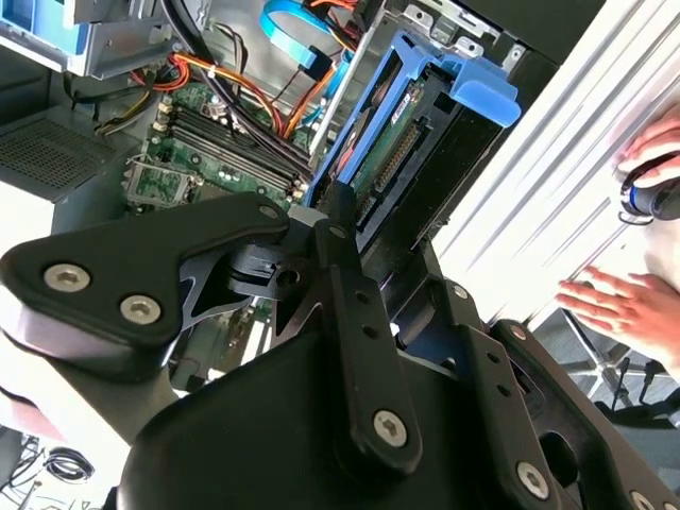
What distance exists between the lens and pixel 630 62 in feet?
1.258

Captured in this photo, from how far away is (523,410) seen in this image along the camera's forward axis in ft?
0.268

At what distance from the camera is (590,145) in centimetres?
42.4

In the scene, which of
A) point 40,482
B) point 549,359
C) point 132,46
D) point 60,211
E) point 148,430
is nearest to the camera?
point 148,430

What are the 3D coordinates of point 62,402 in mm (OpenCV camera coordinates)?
(-44, 24, 66)

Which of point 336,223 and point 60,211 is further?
point 60,211

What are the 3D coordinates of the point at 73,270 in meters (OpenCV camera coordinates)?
(-0.044, 0.003, 0.069)

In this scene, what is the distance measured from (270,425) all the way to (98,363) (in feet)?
0.095

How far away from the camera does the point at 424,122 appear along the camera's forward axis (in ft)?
0.409

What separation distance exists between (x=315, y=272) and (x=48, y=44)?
25.6 centimetres

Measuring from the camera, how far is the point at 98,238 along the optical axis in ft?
0.253

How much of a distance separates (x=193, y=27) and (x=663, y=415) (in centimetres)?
141.9

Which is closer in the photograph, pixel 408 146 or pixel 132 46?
pixel 408 146

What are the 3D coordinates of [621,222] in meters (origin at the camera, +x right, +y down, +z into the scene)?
(0.318, -0.034, 0.469)

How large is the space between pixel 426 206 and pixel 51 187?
0.320 metres

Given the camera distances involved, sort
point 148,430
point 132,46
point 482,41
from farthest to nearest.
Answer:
point 132,46 > point 482,41 > point 148,430

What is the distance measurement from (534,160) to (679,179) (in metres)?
0.128

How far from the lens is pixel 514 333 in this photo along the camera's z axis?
116 mm

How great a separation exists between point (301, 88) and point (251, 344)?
0.967 ft

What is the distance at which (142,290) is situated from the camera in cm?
7.2

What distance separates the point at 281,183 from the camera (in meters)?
0.443

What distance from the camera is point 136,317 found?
0.067 metres

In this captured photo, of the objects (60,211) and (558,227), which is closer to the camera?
(60,211)
